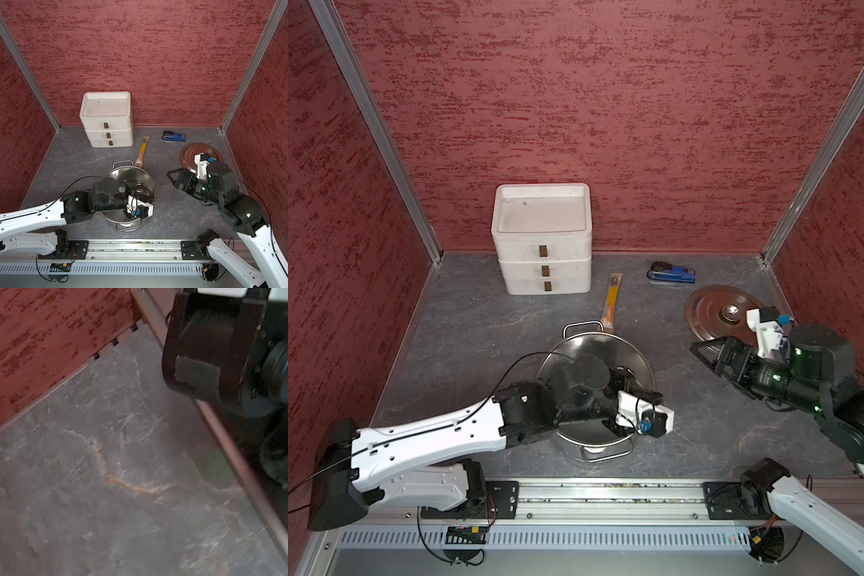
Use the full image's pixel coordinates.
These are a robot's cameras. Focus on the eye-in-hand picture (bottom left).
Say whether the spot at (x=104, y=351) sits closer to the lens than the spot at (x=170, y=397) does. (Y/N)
N
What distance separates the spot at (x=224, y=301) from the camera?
290 mm
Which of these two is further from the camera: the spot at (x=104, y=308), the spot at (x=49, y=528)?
The spot at (x=104, y=308)
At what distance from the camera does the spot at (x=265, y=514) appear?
373 mm
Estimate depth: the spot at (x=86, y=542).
426 mm
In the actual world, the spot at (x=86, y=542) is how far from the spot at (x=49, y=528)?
58 mm
